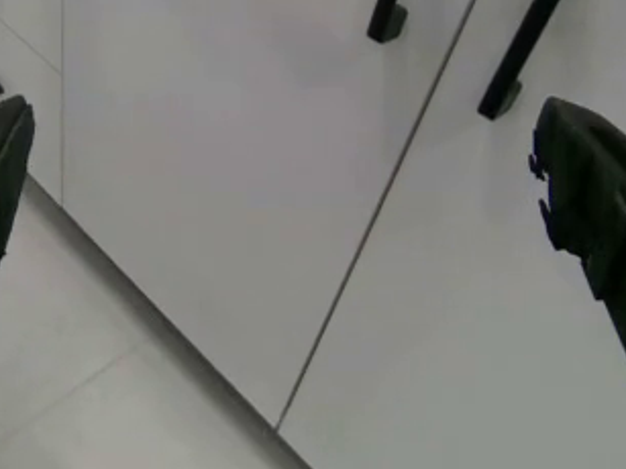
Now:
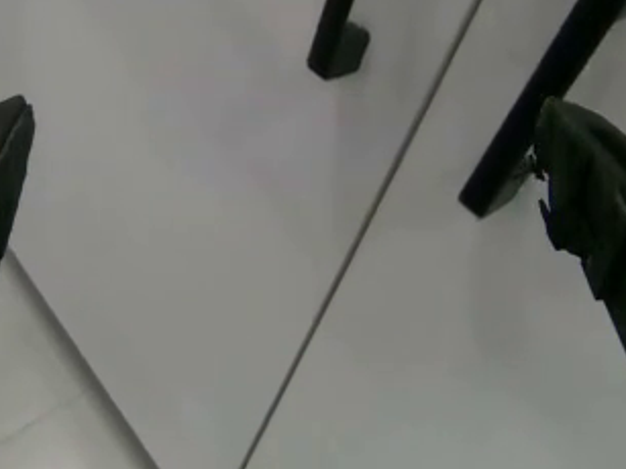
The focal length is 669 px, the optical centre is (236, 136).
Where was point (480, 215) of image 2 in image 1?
[491, 118]
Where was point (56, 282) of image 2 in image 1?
[123, 242]
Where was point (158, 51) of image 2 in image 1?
[233, 36]
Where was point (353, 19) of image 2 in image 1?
[399, 1]
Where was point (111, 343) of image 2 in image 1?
[181, 283]
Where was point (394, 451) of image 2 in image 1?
[436, 303]
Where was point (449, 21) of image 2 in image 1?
out of view
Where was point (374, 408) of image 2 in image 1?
[420, 275]
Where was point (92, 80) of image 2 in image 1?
[169, 64]
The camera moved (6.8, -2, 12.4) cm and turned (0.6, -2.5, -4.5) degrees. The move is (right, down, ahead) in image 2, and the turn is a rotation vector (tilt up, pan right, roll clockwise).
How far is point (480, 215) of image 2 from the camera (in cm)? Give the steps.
Same point in image 1: (491, 118)
Lens distortion: small
With the camera's turn undone = (491, 118) rotated by (-0.6, 2.5, 4.5) degrees = (525, 146)
Parallax in y = 146 − 215 = -69 px
Pixels from centre = 146 − 136 = 10 px
Depth = (focal length × move down − pixels from centre × move ahead) ÷ parallax = (669 × (-2) − 10 × 12.4) ÷ (-69) = (-1338 − 124) ÷ (-69) = -1462 ÷ (-69) = 21.2 cm
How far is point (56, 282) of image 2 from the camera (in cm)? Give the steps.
Same point in image 1: (123, 242)
Lens distortion: small
With the camera's turn undone = (123, 242) rotated by (-0.6, 2.5, 4.5) degrees = (144, 240)
Parallax in x = 144 − 56 = 88 px
Pixels from centre = 144 − 236 = -92 px
Depth = (focal length × move right − pixels from centre × move ahead) ÷ parallax = (669 × 6.8 − (-92) × 12.4) ÷ 88 = (4549.2 − (-1140.8)) ÷ 88 = 5690 ÷ 88 = 64.7 cm
